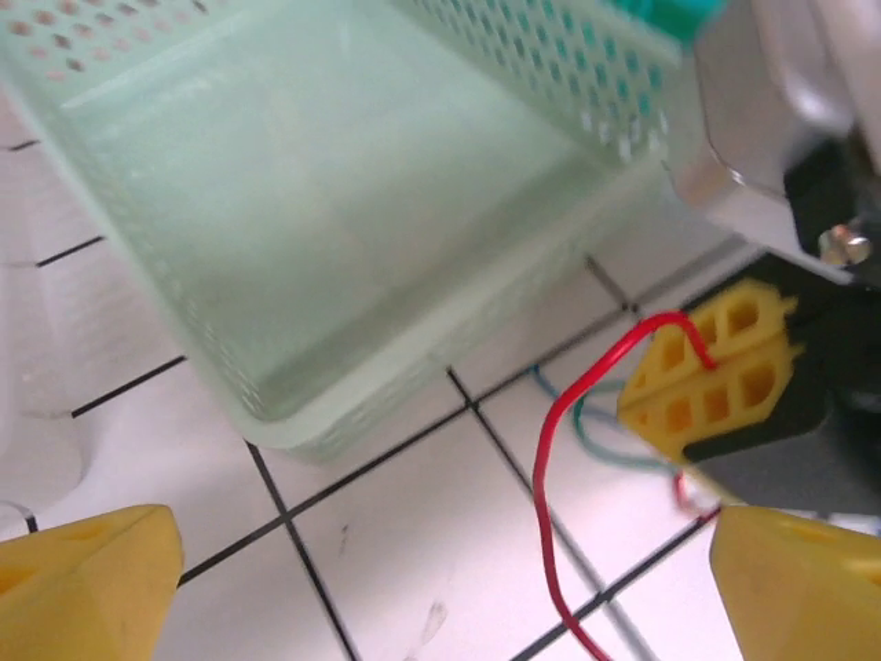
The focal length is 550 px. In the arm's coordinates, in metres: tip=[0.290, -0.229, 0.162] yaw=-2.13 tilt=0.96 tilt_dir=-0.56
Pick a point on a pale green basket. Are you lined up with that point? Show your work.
Pale green basket: pixel (346, 400)
Going straight down, the gripper lands at: (442, 588)
Gap right in the image ≈ -0.032 m
Gap up in the image ≈ 0.052 m
Image right, in the arm's axes = (cos(yaw), sin(yaw)) = (cos(-2.13), sin(-2.13)) = (-0.531, -0.848)
Image up, in the arm's axes = (-sin(yaw), cos(yaw)) = (0.848, -0.531)
Move = gap right · image right + gap up · image up = -0.032 · (-0.531, -0.848) + 0.052 · (0.848, -0.531) = (0.061, 0.000) m
Goal = tip + move = (0.290, -0.229) + (0.061, 0.000) = (0.351, -0.229) m
Length of the move = √(0.061² + 0.000²) = 0.061 m
Lined up (within 0.02 m)? 0.061 ≥ 0.02, so no
